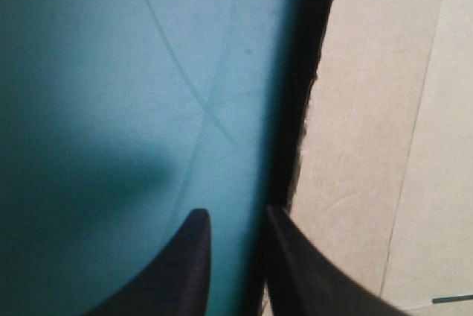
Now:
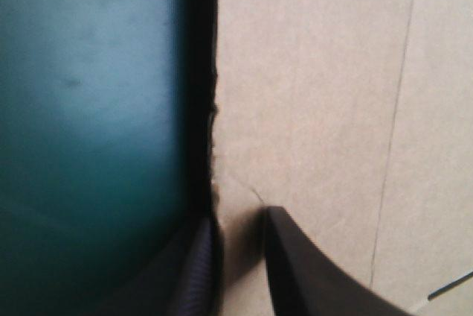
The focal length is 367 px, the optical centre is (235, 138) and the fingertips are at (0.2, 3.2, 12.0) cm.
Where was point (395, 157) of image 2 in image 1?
[412, 162]
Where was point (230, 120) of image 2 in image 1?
[322, 86]
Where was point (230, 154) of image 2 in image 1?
[317, 108]
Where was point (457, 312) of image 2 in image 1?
out of view
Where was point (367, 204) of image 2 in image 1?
[390, 189]
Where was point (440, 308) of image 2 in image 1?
out of view
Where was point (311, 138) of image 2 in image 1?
[362, 120]
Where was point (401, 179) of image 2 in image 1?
[415, 182]
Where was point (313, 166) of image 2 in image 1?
[360, 140]
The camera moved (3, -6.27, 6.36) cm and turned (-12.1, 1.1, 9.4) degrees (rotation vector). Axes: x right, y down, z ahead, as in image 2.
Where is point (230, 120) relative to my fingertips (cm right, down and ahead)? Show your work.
Match in image 1: (322, 86)
Lens distortion: small
Corrected for the turn = (322, 86) rotated by (12.1, -1.1, -9.4) degrees = (303, -10)
Parallax in y = -10 - 120 = -130 px
Pixels from centre = -10 - 138 = -148 px
Depth = (focal length * move down - pixels from centre * move ahead) / parallax = (367 * (-6.27) - (-148) * 6.36) / (-130) = (-2301.09 - (-941.28)) / (-130) = -1359.81 / (-130) = 10.5 cm
Right of the camera = (x - centre x) * depth / focal length = (230 - 235) * 10.5 / 367 = -0.1 cm
Down from the camera = (y - centre y) * depth / focal length = (120 - 138) * 10.5 / 367 = -0.5 cm
From the fingertips = (right, down, depth) - fingertips = (-0.1, -0.5, 10.5) - (0.2, 3.2, 12.0) = (-0.3, -3.7, -1.5) cm
Between the fingers? no
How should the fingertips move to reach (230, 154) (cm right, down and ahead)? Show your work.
Match in image 1: (317, 108)
Lens distortion: small
Corrected for the turn = (317, 108) rotated by (12.1, -1.1, -9.4) degrees = (300, 15)
Parallax in y = 15 - 154 = -139 px
Pixels from centre = 15 - 138 = -123 px
Depth = (focal length * move down - pixels from centre * move ahead) / parallax = (367 * (-6.27) - (-123) * 6.36) / (-139) = (-2301.09 - (-782.28)) / (-139) = -1518.81 / (-139) = 10.9 cm
Right of the camera = (x - centre x) * depth / focal length = (230 - 235) * 10.9 / 367 = -0.1 cm
Down from the camera = (y - centre y) * depth / focal length = (154 - 138) * 10.9 / 367 = 0.5 cm
From the fingertips = (right, down, depth) - fingertips = (-0.1, 0.5, 10.9) - (0.2, 3.2, 12.0) = (-0.3, -2.7, -1.1) cm
Between the fingers? no
